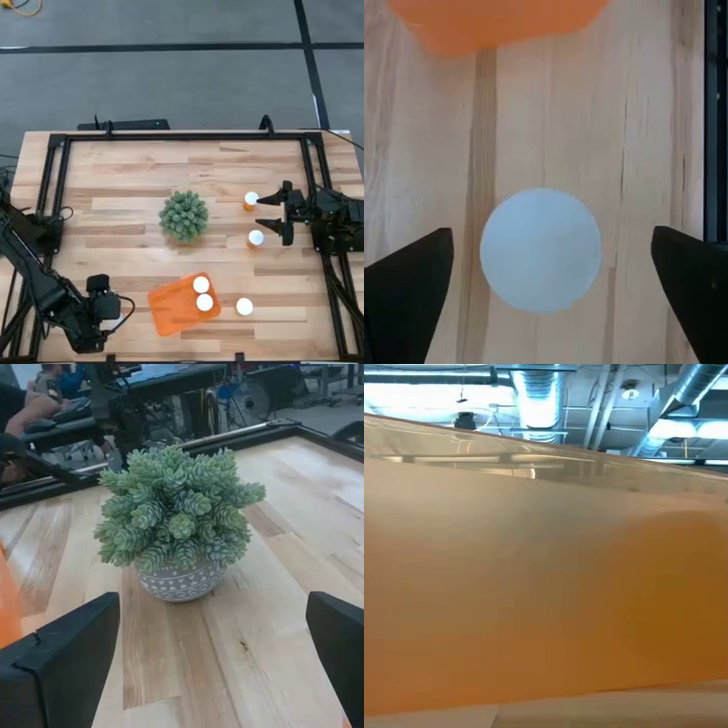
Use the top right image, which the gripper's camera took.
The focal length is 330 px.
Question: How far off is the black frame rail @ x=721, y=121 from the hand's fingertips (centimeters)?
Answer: approx. 16.7 centimeters

